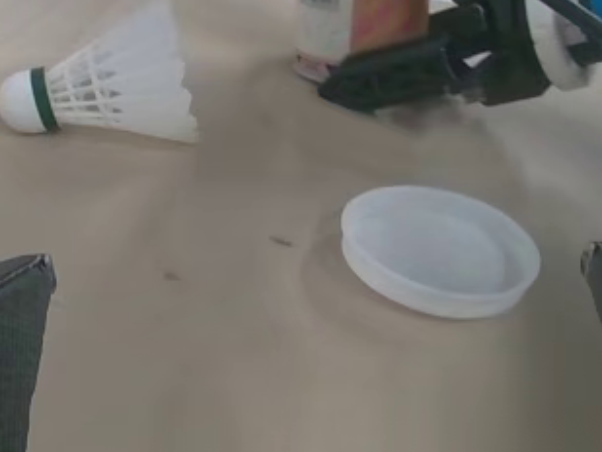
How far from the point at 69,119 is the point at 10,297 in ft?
0.778

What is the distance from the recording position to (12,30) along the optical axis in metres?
0.416

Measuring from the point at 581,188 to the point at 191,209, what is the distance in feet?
0.588

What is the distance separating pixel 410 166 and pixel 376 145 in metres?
0.023

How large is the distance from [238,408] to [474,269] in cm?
11.0

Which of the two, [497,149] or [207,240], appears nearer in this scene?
[207,240]

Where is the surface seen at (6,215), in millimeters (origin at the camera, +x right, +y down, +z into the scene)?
(-108, -4, 275)

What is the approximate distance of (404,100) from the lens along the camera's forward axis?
376 mm

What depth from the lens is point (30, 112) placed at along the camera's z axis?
300mm

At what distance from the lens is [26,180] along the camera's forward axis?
11.63 inches

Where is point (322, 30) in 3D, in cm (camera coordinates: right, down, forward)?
(1.0, -9.7, 38.3)

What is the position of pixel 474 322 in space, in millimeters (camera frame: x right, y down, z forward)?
(58, 33, 263)

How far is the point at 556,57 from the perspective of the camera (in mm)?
333

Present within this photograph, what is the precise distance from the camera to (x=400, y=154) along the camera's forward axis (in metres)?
0.359

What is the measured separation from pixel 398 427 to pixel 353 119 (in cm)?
20.1

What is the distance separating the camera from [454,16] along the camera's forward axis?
0.359 m

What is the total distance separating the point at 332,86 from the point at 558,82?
0.345 ft

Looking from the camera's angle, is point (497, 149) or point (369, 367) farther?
point (497, 149)

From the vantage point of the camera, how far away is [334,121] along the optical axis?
38.1 cm

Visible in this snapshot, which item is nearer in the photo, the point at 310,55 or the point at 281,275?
the point at 281,275

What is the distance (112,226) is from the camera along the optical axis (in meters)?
0.281
